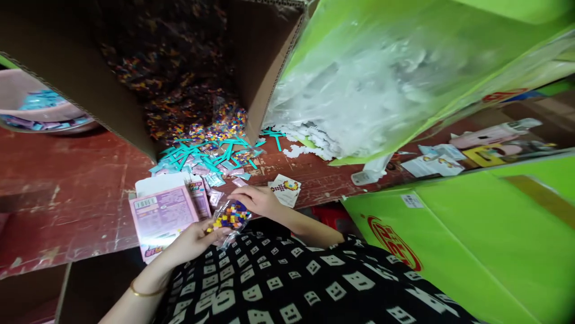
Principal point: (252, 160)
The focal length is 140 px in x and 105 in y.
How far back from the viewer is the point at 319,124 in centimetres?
55.7

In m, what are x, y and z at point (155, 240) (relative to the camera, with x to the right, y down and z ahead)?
(-0.217, 0.239, 0.314)

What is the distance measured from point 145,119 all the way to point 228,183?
0.412 meters

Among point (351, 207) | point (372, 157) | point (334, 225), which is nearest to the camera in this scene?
point (372, 157)

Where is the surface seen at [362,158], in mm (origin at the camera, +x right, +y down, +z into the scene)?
(358, -3, 456)

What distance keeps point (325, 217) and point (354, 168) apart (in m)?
0.676

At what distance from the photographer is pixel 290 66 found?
437 millimetres

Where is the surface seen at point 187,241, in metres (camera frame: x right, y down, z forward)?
(-0.114, 0.189, 0.245)

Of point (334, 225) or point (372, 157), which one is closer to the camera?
point (372, 157)

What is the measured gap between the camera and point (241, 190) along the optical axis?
268 millimetres

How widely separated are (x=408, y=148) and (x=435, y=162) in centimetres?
20.4

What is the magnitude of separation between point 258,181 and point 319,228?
0.250m

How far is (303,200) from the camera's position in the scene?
482mm

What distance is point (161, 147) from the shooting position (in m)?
0.497

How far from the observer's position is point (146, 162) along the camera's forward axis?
0.477 meters

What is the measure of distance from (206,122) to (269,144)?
27.7 centimetres

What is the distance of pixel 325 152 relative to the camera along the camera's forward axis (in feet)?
1.871

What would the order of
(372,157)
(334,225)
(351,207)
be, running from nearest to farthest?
(372,157), (351,207), (334,225)

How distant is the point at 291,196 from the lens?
459 millimetres

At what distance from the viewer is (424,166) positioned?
21.78 inches

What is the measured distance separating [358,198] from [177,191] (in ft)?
2.256

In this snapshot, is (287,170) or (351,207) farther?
(351,207)
